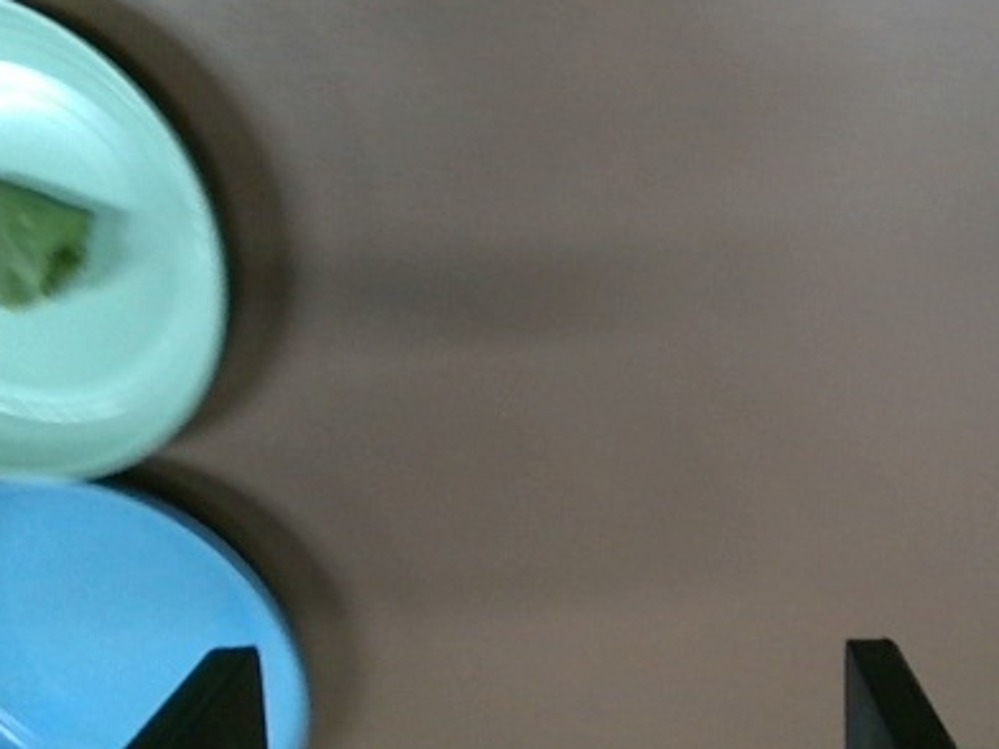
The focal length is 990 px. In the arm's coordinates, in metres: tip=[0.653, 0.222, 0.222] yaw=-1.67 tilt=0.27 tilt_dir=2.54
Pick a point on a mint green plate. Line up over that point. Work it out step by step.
Mint green plate: at (75, 383)
Going straight down, the gripper lands at: (664, 257)
Gap right in the picture ≈ -0.243 m
Gap up in the picture ≈ -0.058 m
Picture right, in the arm's axes = (cos(yaw), sin(yaw)) = (cos(-1.67), sin(-1.67)) = (-0.099, -0.995)
Picture up, in the arm's axes = (-sin(yaw), cos(yaw)) = (0.995, -0.099)
Move = gap right * picture right + gap up * picture up = -0.243 * (-0.099, -0.995) + (-0.058) * (0.995, -0.099) = (-0.034, 0.248) m
Goal = tip + move = (0.653, 0.222) + (-0.034, 0.248) = (0.619, 0.470) m
Length of the move = sqrt((-0.034)^2 + 0.248^2) = 0.250 m
Lined up to begin with (within 0.02 m)? 0.250 >= 0.02, so no
